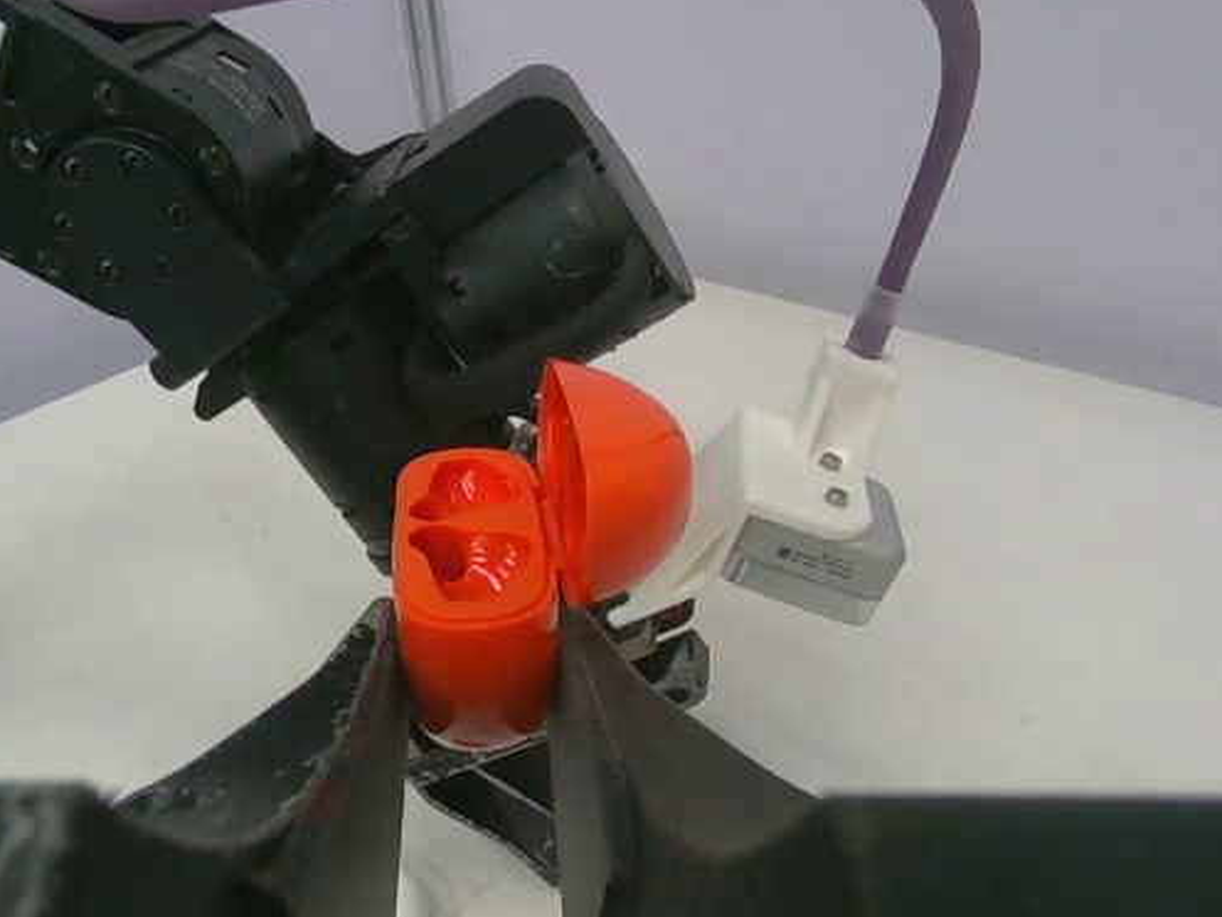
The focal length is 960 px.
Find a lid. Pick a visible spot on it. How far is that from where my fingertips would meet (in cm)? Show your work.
Where the fingertips would meet: at (482, 623), depth ≈ 14.9 cm
Lid: at (612, 447), depth ≈ 11.1 cm
Ahead = object depth - fingertip depth = 11.1 - 14.9 = -3.8 cm
Right of the fingertips ≈ 1.5 cm
Down from the fingertips ≈ -2.5 cm
Total distance = √(ahead² + right² + down²) = √((-3.8)² + 1.5² + (-2.5)²) = 4.8 cm
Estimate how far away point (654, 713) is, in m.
0.099
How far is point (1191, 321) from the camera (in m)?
0.553
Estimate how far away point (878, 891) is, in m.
0.036
